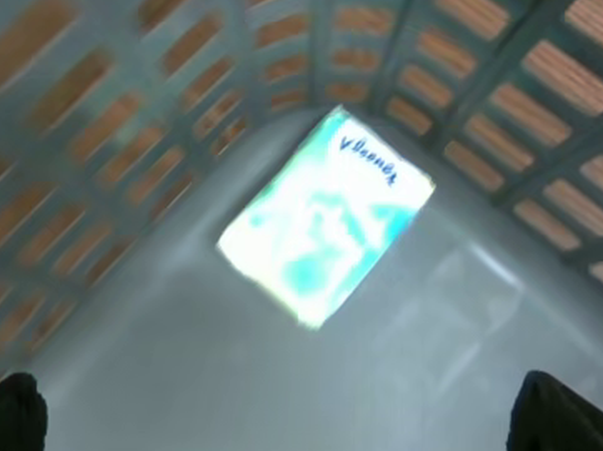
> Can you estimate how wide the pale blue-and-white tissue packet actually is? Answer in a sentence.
That'd be about 0.052 m.
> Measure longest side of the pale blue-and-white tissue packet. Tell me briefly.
About 0.076 m.
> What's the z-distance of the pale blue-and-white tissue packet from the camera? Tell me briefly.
Somewhere near 0.211 m.
